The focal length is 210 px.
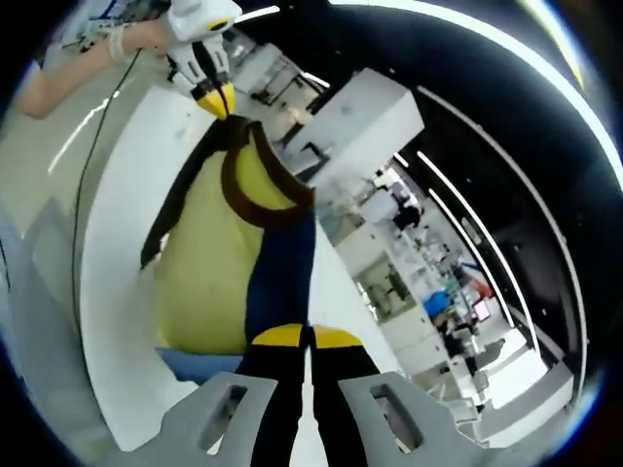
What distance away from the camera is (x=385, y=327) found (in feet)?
6.968

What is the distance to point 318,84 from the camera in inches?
209.90

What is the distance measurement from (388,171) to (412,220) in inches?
115.33

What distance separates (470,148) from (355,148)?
7.103 feet

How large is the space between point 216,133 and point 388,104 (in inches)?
114.19

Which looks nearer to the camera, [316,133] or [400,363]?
[400,363]

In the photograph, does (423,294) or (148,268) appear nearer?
(148,268)

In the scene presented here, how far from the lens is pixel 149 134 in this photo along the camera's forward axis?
0.661 metres

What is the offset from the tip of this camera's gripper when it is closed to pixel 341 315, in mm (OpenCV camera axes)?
(137, 302, 733)

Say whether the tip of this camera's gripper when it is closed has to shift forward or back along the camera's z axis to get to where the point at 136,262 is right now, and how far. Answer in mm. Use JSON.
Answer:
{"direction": "forward", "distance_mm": 257}

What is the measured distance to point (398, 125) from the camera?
2.594 m

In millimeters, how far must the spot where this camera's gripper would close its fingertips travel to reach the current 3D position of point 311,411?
553

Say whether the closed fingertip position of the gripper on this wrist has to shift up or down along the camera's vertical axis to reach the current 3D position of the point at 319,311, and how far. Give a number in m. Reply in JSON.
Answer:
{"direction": "down", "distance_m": 0.249}

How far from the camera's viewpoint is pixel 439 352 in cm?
168.1

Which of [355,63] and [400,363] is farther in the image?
[355,63]

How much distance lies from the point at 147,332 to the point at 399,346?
243.5cm

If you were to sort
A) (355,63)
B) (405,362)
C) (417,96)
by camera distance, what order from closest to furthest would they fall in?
(405,362)
(417,96)
(355,63)

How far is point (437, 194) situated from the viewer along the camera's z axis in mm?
5799

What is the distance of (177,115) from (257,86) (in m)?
5.893

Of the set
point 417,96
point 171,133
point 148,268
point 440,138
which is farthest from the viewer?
point 440,138

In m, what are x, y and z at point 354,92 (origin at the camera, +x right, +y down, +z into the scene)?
(0.735, -2.212, 2.611)

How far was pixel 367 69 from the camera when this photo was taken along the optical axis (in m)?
2.484

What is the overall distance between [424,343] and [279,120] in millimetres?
6744

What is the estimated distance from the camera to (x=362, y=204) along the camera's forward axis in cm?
258.0

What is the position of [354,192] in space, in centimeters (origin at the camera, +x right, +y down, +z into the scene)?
(63.3, -57.5, 268.9)

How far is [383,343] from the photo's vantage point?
939 mm

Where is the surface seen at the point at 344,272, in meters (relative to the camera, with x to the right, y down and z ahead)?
(0.208, 0.215, 1.152)
